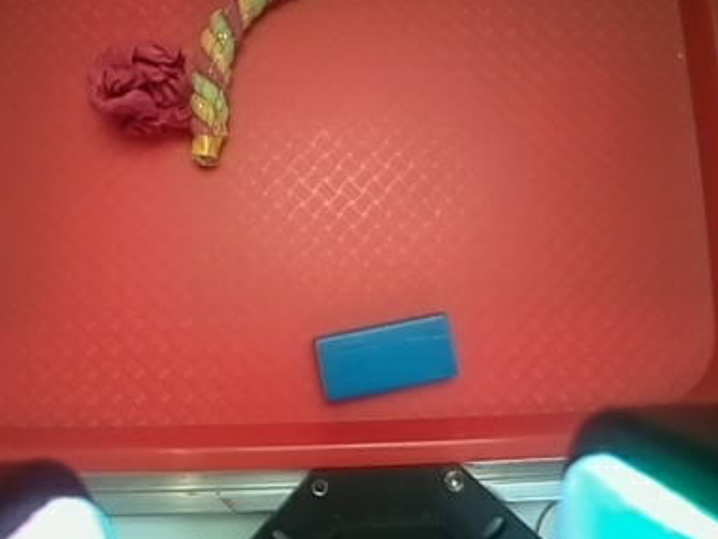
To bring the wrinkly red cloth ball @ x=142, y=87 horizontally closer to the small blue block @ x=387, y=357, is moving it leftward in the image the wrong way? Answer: yes
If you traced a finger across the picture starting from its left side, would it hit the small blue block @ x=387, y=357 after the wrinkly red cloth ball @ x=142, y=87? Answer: yes
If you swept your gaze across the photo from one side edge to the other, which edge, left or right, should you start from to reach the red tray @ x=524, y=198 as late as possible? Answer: left
